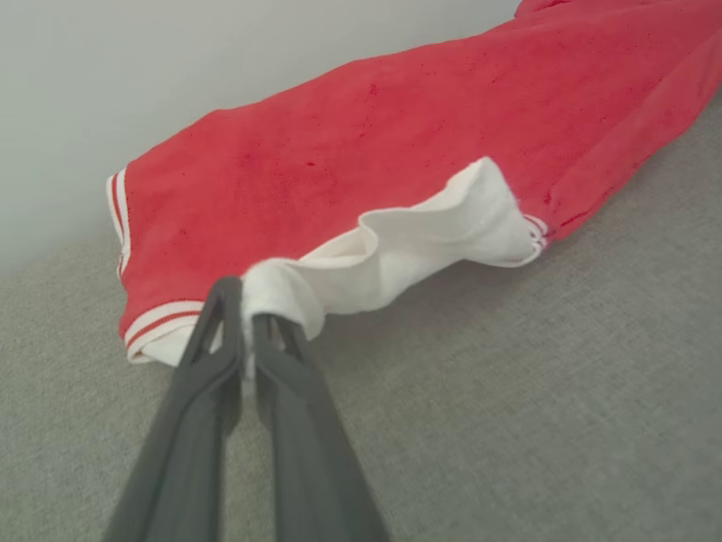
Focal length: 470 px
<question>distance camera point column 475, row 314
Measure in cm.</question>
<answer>20.8 centimeters</answer>
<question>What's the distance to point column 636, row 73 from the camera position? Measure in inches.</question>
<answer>11.8 inches</answer>
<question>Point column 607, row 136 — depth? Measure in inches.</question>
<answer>10.7 inches</answer>
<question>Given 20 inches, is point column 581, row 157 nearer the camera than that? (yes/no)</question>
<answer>yes</answer>
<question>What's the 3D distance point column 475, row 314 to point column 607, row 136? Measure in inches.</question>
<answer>5.4 inches</answer>
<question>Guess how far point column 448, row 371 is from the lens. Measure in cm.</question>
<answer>19.1 centimeters</answer>
